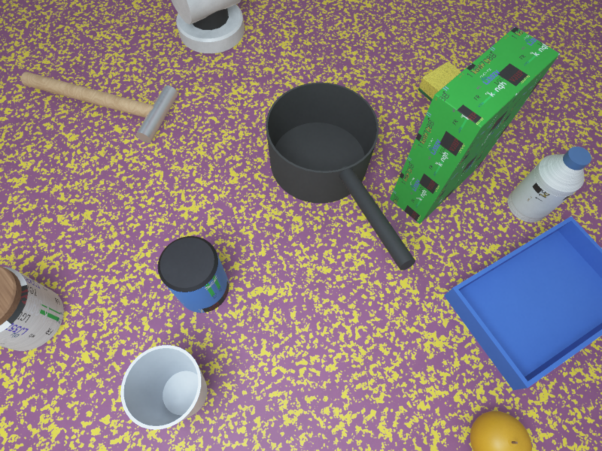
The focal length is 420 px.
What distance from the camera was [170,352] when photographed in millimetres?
487

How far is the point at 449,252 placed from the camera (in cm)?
64.8

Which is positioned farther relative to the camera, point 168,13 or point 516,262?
point 168,13

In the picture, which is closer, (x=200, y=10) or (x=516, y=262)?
(x=516, y=262)

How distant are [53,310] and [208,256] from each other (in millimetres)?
234

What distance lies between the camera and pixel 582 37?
86.0 cm

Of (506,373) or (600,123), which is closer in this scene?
(506,373)

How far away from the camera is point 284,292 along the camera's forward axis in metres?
0.615

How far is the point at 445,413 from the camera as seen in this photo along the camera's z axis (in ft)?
1.799

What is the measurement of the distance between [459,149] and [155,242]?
45.2 cm

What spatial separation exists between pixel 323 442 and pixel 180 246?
12.08 inches

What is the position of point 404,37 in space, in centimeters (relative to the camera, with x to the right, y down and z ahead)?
(20.9, -38.0, 84.9)

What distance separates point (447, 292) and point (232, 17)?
2.103 ft

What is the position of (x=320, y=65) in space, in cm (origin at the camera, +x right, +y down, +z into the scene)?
(3.7, -31.1, 81.2)

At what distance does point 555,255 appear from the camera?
0.645 metres

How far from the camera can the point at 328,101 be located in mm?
697

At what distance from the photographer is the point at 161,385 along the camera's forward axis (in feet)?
1.781
